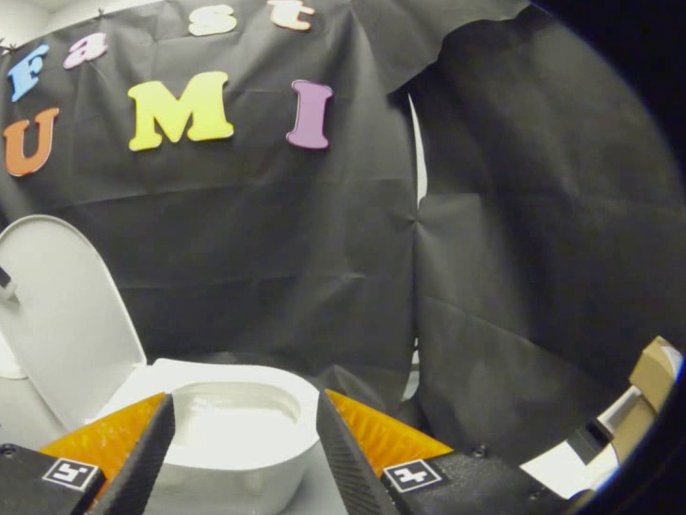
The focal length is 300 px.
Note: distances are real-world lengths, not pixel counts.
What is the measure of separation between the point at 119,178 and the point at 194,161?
309 millimetres

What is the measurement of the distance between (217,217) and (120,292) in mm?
529

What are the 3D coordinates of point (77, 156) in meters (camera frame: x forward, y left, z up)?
(0.781, 0.980, 0.502)

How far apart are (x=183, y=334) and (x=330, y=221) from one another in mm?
767

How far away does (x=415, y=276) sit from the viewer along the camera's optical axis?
1093 millimetres

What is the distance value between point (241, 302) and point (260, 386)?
0.594 m

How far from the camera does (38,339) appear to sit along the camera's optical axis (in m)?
0.277

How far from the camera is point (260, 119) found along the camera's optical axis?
0.974 m

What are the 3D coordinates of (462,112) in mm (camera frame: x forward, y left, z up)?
(734, -388, 475)

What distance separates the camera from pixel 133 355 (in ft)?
1.860

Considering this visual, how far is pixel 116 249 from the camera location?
2.980 feet

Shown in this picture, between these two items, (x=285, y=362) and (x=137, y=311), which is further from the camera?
(x=285, y=362)

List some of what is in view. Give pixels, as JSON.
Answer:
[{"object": "white toilet", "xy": [244, 449]}]

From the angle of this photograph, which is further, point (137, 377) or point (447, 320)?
point (447, 320)

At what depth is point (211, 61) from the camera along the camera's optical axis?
2.838 feet

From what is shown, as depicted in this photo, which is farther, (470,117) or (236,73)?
(236,73)

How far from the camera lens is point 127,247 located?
36.26 inches

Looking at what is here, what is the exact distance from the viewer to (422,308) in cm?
106.1
